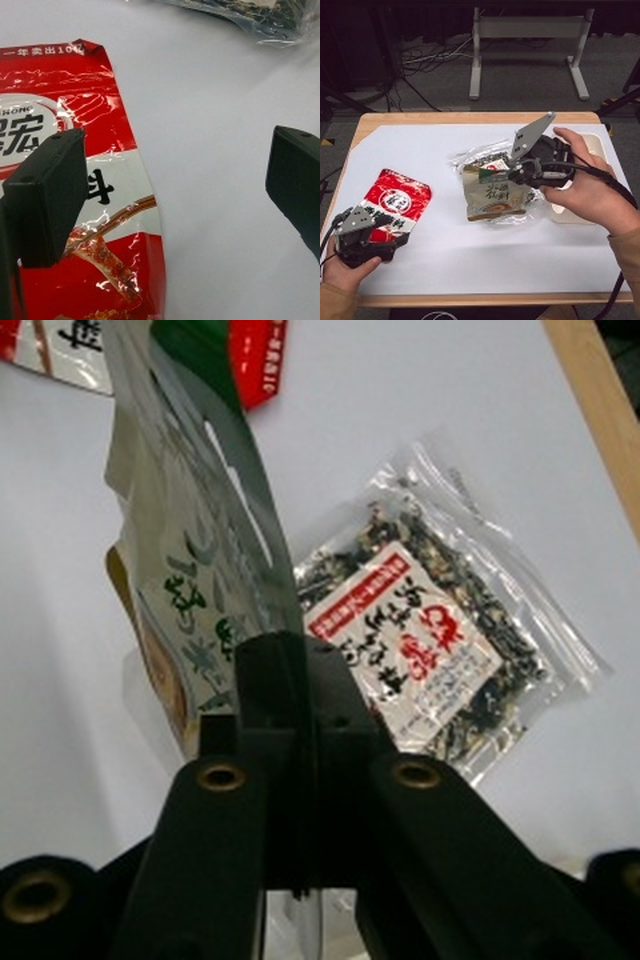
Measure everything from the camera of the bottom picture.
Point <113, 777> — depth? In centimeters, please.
around 28.7 centimeters

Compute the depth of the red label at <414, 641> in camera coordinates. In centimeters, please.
around 34.8 centimeters

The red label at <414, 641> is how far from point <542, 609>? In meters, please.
around 0.096 meters

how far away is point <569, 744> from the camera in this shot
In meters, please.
around 0.388 meters

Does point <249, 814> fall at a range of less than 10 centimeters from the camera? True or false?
true

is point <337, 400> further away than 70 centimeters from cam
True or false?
false

